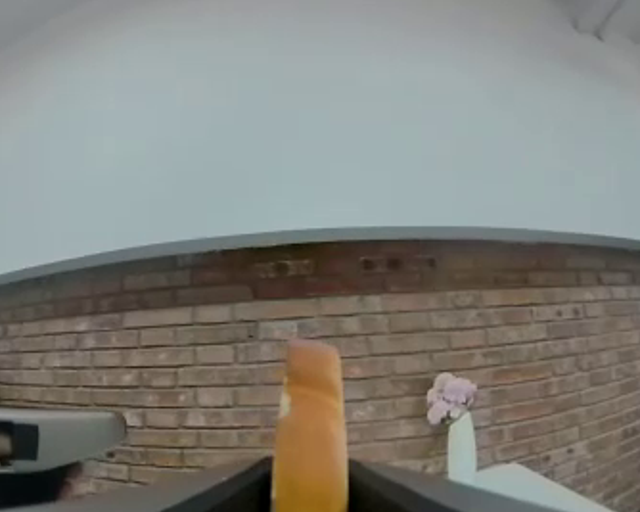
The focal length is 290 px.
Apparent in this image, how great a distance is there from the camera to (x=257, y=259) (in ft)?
2.65

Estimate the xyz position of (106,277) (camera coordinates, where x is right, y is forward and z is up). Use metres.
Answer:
(-0.663, 0.790, -0.039)

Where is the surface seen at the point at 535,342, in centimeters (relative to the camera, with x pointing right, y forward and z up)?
(66.4, 73.7, -23.6)

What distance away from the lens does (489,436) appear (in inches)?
25.29

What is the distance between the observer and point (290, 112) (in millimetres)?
812

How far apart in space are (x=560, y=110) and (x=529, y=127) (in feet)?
0.82

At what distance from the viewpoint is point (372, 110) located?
82.3 centimetres

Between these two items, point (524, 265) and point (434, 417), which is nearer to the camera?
point (434, 417)

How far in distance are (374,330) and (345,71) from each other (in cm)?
79.6

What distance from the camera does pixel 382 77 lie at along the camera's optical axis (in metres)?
0.88

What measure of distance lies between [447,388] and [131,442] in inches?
34.71

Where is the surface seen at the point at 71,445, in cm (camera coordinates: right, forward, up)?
(-14.4, 11.1, -9.9)

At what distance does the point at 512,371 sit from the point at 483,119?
2.542ft

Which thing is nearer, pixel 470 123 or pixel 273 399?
pixel 273 399

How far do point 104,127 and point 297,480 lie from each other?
1.12 meters

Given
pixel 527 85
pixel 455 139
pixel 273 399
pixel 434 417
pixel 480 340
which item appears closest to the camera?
pixel 434 417

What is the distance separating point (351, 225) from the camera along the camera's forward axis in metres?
0.70

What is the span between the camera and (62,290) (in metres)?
0.78

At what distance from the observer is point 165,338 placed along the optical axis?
2.399ft

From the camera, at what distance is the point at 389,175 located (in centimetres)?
74.6

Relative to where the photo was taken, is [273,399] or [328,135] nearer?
[273,399]

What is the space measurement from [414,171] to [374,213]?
0.17m

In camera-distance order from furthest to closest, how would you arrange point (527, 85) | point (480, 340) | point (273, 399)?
point (527, 85), point (480, 340), point (273, 399)
